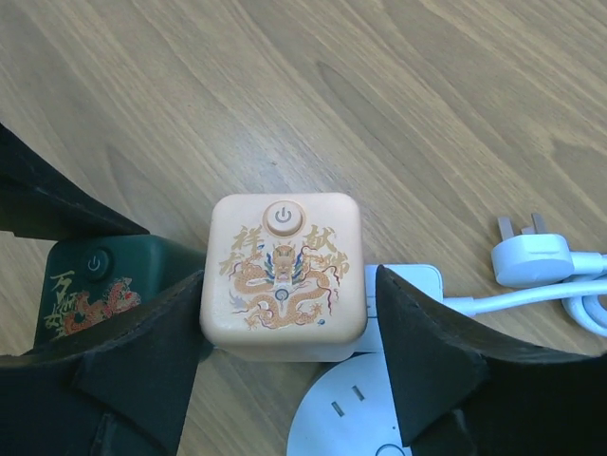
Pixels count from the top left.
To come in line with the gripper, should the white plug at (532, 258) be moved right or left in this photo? Left.
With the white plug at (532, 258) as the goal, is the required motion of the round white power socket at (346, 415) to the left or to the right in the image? Right.
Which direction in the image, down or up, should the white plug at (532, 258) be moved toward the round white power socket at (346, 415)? Down.
